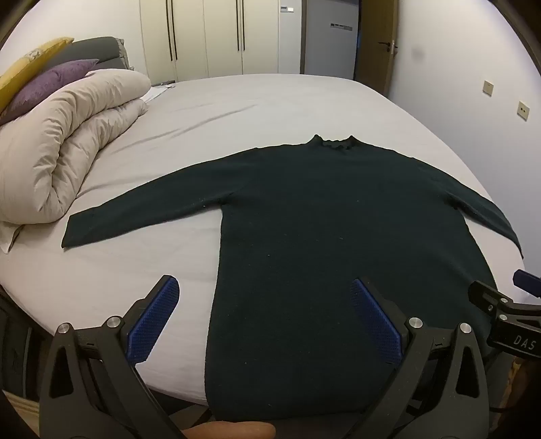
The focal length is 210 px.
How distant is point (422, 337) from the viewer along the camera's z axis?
2.25 inches

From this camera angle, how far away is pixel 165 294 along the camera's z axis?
0.098 meters

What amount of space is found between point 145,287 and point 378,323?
0.287m

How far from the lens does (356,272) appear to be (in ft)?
0.916

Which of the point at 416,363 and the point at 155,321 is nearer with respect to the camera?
the point at 416,363

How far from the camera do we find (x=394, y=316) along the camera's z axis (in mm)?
75

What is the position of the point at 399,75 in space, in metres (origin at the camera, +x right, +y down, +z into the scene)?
(1.615, -1.763, 1.681)

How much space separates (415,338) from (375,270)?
0.800 ft

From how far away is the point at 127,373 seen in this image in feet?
0.146

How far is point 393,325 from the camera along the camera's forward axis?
2.76 inches

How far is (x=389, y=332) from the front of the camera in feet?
0.231

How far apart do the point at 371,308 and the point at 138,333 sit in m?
0.110

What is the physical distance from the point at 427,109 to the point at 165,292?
7.807 ft

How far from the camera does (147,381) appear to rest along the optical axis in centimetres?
17.6

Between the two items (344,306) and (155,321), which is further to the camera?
(344,306)

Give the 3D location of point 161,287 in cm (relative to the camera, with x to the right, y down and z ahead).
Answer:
(-5.6, 3.6, 9.7)
